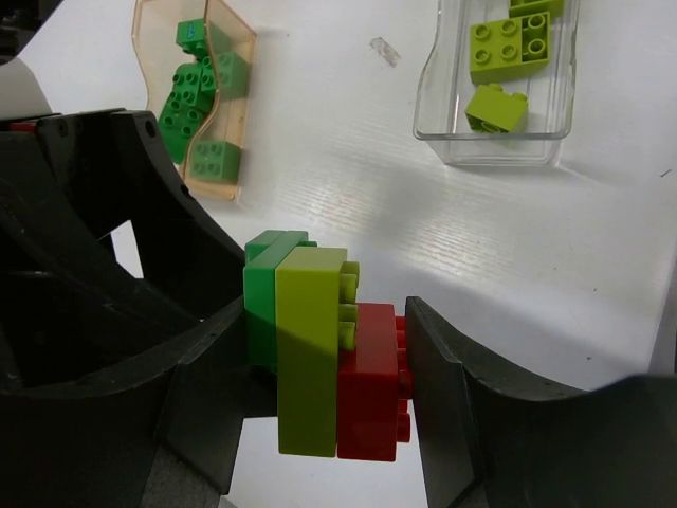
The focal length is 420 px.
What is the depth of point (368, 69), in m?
0.320
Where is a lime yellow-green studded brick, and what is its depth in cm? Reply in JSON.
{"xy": [315, 279], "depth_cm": 12.0}
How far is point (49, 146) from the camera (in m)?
0.144
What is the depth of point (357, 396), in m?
0.126
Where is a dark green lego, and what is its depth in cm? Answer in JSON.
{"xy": [215, 163], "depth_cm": 33.5}
